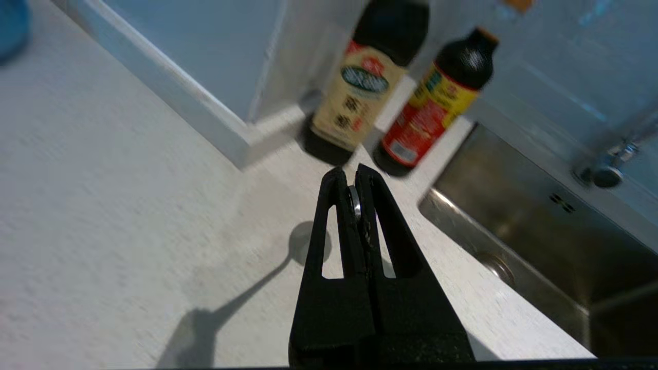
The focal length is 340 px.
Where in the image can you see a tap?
[612, 164]

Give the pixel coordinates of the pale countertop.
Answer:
[102,180]

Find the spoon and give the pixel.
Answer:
(353, 202)

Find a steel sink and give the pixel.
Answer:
[539, 242]

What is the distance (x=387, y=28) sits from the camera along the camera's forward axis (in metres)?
0.303
